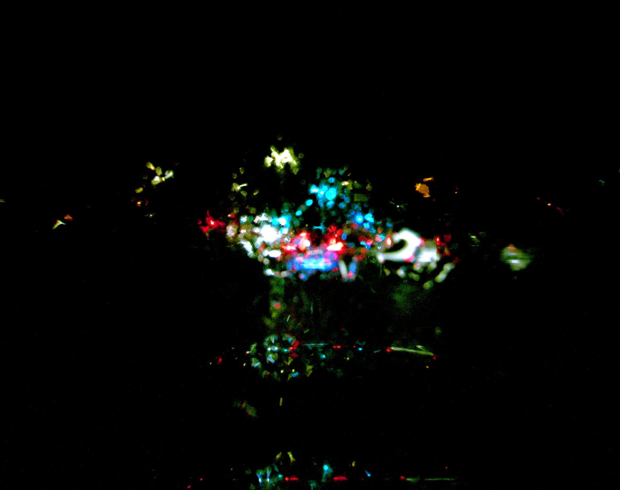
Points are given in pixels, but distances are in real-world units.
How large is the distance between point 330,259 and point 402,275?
235 cm

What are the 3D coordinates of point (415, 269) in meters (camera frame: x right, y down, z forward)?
(3.10, 0.73, 8.83)

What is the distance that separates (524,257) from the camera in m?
8.10

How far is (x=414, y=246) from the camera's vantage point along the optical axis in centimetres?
880

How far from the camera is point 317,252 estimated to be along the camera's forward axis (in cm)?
807

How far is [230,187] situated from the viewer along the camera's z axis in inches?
261

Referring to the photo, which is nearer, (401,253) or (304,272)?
(304,272)

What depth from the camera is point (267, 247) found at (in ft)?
74.6

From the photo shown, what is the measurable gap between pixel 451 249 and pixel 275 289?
5.24m

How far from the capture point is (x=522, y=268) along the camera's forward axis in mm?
8100

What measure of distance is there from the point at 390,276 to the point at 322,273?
2259mm

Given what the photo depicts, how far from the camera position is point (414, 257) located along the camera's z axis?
882 cm

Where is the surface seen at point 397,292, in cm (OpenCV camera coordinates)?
(249, 134, 864)

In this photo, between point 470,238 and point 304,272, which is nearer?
point 304,272

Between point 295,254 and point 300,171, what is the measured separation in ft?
223

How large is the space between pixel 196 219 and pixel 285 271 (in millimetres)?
2653

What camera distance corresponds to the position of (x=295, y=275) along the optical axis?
8.13 m

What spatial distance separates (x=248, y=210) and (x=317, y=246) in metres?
2.17

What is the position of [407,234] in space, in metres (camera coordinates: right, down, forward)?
(2.91, -0.31, 8.89)

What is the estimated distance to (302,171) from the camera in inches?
2901
